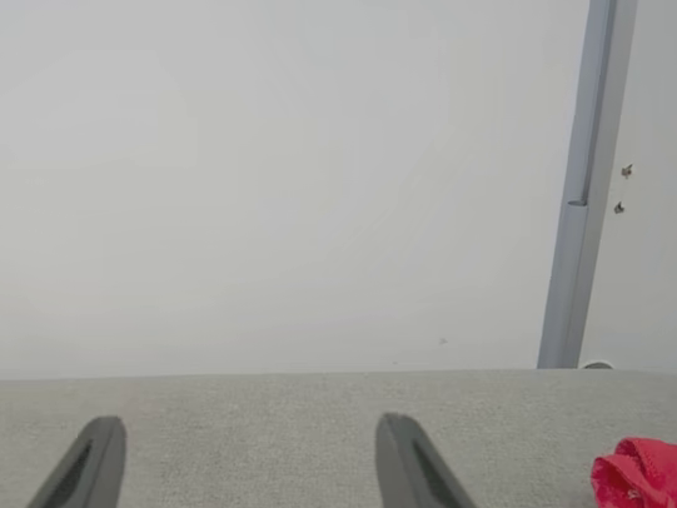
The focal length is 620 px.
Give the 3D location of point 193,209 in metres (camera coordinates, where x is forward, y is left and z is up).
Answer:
(0.641, 0.153, 0.048)

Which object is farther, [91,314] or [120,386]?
[91,314]

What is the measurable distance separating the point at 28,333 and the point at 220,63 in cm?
37.3

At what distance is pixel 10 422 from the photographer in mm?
413

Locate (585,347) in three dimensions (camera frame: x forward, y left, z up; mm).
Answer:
(748, -279, -109)

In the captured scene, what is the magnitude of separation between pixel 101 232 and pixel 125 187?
5.7 cm

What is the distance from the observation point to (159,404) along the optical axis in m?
0.439

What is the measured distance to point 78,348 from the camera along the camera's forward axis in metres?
0.677

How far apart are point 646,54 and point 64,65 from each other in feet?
1.796

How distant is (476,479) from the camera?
1.191ft

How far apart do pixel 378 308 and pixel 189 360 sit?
0.741ft

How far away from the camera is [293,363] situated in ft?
2.329

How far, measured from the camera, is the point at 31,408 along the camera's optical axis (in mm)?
436

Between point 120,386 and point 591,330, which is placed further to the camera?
point 591,330

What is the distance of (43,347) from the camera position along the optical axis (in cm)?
67.2

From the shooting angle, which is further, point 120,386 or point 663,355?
point 663,355

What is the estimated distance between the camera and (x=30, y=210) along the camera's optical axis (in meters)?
0.619

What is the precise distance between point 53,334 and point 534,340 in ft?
1.808

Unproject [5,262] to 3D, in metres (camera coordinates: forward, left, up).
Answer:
(0.633, 0.366, -0.006)

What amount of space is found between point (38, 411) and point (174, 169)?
0.289m

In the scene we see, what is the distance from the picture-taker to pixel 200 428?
0.408 metres
